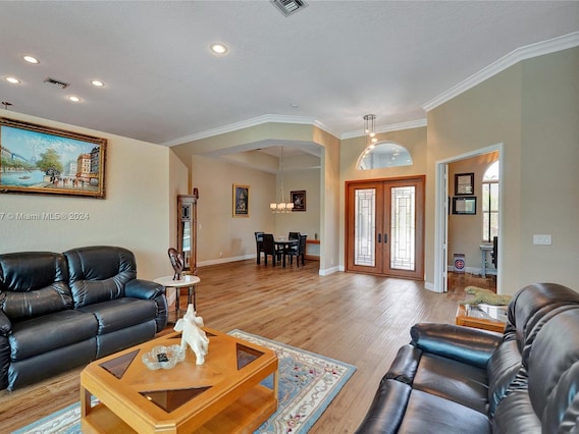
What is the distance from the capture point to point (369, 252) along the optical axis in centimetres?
676

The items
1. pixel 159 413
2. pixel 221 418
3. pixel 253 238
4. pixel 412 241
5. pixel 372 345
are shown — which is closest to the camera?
pixel 159 413

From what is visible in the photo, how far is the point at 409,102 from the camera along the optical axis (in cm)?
500

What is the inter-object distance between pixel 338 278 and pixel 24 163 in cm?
549

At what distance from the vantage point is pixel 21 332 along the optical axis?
6.76 ft

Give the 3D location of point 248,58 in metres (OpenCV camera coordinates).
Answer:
(-0.55, -2.09, 3.56)

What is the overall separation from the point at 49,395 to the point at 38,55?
391cm

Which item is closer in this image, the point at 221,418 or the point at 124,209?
the point at 221,418

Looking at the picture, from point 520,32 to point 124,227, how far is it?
5.40 metres

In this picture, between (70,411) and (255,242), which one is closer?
(70,411)

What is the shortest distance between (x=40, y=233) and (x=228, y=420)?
293cm

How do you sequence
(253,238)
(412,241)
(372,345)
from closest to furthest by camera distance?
1. (372,345)
2. (412,241)
3. (253,238)

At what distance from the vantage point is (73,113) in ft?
17.6

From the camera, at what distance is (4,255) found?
253cm

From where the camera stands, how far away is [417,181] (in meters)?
6.11

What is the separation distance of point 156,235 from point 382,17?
4.00m

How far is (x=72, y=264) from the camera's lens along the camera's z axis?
2.89 m

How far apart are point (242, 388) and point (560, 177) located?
13.5ft

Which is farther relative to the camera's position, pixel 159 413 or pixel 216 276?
pixel 216 276

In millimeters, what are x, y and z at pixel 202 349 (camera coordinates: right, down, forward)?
(-569, 865, 1748)

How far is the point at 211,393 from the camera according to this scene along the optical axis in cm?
144

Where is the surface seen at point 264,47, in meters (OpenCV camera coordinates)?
(-0.31, -2.08, 3.32)

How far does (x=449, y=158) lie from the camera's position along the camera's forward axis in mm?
4709
